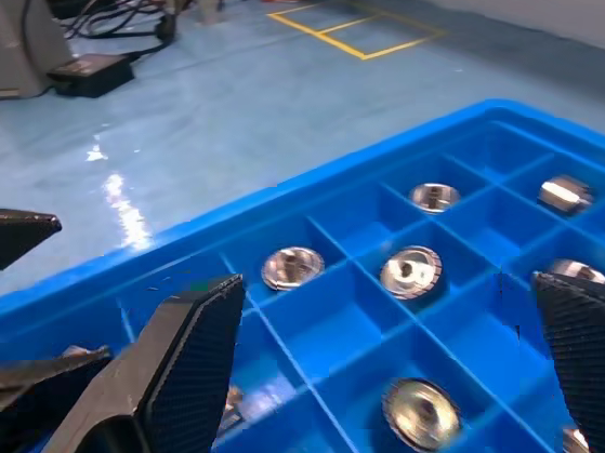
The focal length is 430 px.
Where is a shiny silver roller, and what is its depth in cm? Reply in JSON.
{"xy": [292, 266], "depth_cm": 24.6}
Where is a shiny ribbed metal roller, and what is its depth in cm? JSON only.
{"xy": [566, 195], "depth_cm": 26.5}
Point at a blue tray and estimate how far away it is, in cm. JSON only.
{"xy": [323, 346], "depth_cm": 23.2}
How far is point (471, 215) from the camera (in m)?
0.270
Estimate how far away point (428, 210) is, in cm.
28.3
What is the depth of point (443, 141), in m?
0.292
